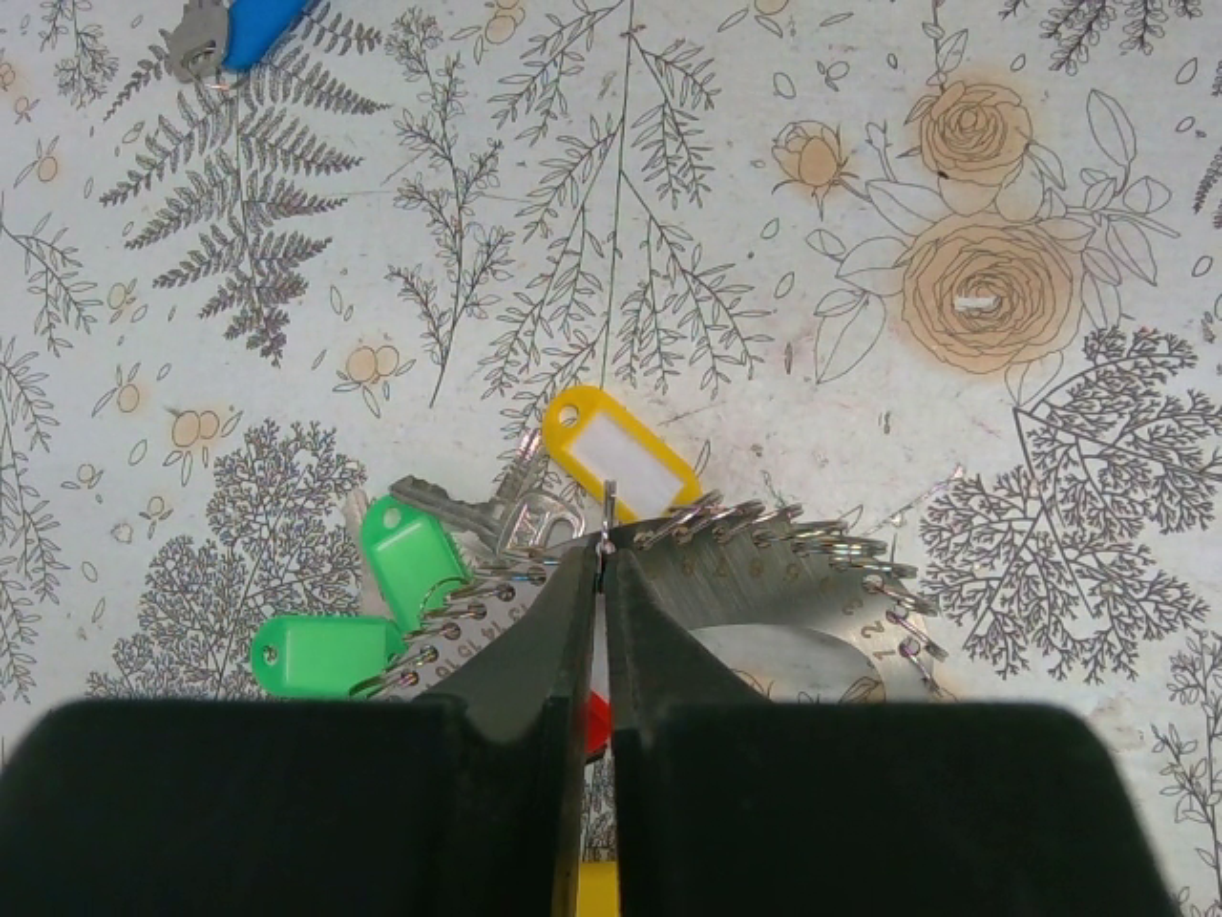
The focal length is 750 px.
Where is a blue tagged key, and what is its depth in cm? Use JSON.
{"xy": [214, 37], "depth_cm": 23.0}
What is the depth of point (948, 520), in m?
0.173
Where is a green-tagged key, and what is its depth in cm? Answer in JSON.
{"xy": [417, 564], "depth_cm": 19.4}
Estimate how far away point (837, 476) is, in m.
0.180
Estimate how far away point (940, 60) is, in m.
0.186
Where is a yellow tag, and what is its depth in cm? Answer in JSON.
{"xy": [596, 440], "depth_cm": 19.2}
